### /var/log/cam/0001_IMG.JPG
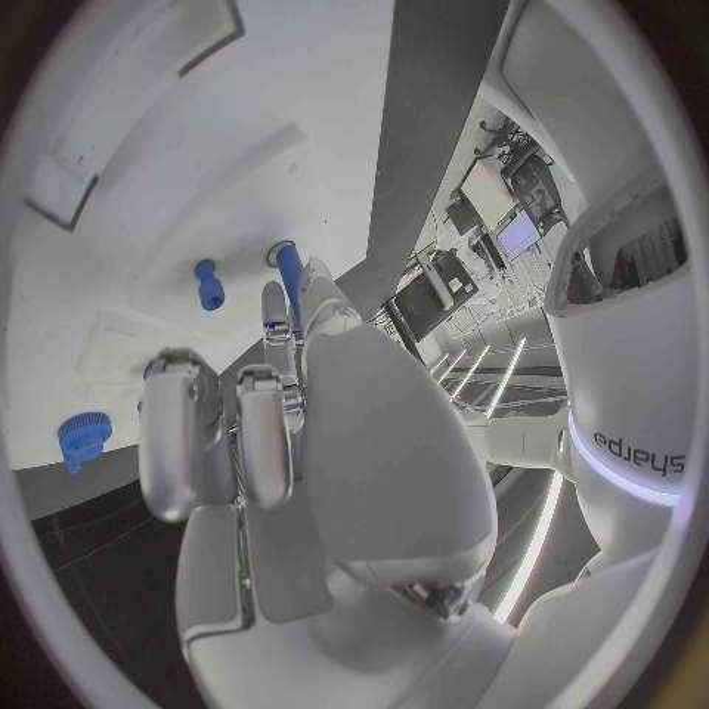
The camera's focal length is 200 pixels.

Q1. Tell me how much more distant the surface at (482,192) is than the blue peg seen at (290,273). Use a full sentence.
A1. The front-to-back separation from the blue peg seen at (290,273) back to the surface at (482,192) is 139.2 centimeters.

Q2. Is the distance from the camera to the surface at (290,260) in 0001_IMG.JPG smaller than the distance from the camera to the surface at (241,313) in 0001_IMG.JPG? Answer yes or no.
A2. Yes

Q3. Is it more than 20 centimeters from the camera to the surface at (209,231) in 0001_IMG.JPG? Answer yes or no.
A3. No

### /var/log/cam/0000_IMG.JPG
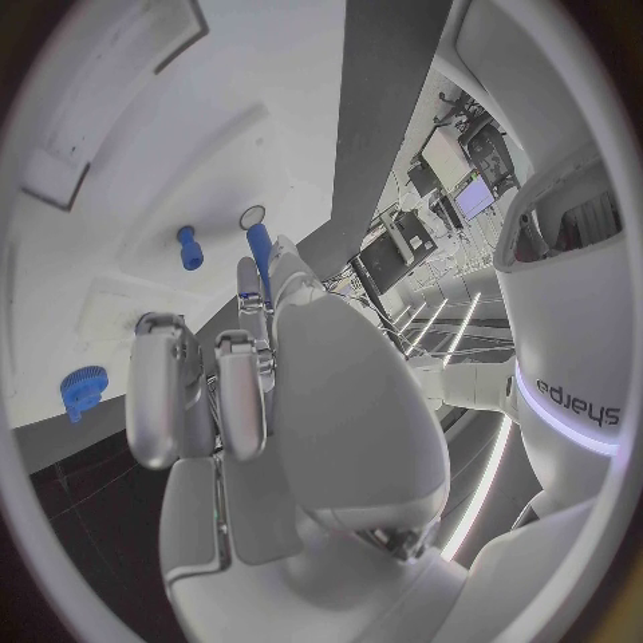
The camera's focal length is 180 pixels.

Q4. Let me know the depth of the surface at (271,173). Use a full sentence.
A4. Looking through the camera, the surface at (271,173) is about 10.5 centimeters away.

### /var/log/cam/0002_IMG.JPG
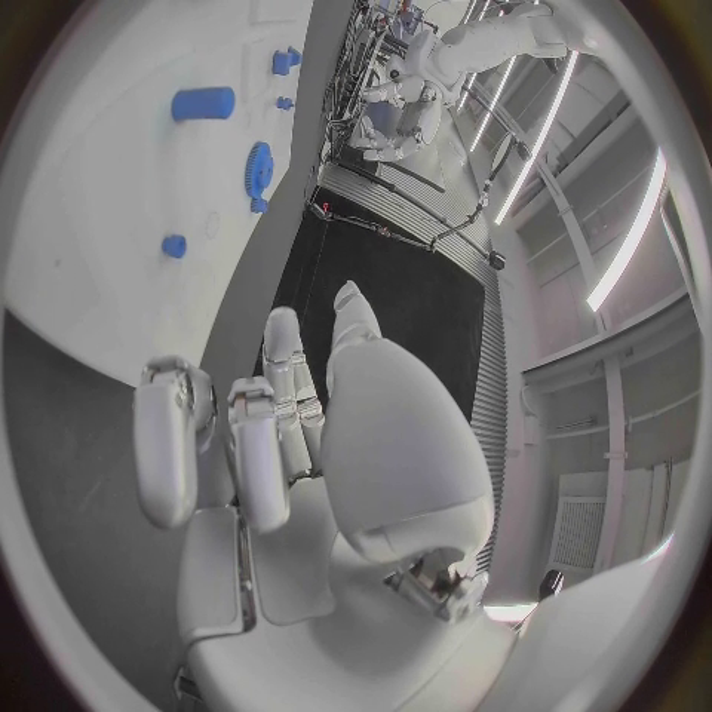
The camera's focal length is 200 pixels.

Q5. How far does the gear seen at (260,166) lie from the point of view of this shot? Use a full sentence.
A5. Along the camera's viewing axis, the gear seen at (260,166) is 19.5 centimeters out.

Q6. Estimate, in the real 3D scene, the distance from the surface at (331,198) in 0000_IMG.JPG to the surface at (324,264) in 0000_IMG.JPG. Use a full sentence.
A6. The estimated distance from the surface at (324,264) in 0000_IMG.JPG to the surface at (331,198) in 0000_IMG.JPG is 22.4 centimeters.

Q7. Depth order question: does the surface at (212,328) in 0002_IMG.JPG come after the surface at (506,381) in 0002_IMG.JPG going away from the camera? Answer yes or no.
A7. No

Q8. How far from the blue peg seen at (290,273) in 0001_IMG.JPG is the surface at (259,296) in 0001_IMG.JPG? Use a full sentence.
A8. Measured point to point, the surface at (259,296) in 0001_IMG.JPG and the blue peg seen at (290,273) in 0001_IMG.JPG are 4.9 centimeters apart.

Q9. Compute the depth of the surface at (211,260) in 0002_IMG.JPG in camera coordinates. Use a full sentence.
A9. The surface at (211,260) in 0002_IMG.JPG lies at roughly 18.2 centimeters from the camera.

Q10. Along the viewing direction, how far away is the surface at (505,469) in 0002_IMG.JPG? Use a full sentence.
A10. The picture puts the surface at (505,469) in 0002_IMG.JPG at a depth of 131.9 centimeters.

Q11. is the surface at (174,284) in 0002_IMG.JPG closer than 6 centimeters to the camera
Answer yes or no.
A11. No

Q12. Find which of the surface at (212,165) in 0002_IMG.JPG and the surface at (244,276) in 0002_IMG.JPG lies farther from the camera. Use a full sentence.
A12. Of the two, the surface at (212,165) in 0002_IMG.JPG and the surface at (244,276) in 0002_IMG.JPG, the farther is the surface at (244,276) in 0002_IMG.JPG.

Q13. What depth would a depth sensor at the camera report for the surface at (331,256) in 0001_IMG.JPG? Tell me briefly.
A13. The depth of the surface at (331,256) in 0001_IMG.JPG is 18.0 centimeters.

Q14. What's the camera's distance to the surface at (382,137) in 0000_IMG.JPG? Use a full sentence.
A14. The picture puts the surface at (382,137) in 0000_IMG.JPG at a depth of 14.2 centimeters.

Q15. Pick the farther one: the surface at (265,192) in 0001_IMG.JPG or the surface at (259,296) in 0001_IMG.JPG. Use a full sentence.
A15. Of the surface at (265,192) in 0001_IMG.JPG and the surface at (259,296) in 0001_IMG.JPG, the more remote from the camera is the surface at (259,296) in 0001_IMG.JPG.

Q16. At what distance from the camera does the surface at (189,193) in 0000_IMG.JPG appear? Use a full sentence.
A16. The surface at (189,193) in 0000_IMG.JPG is at a depth of 7.5 centimeters.

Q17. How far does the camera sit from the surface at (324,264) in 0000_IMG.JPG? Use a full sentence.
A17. The estimated depth of the surface at (324,264) in 0000_IMG.JPG from the camera is 41.7 centimeters.

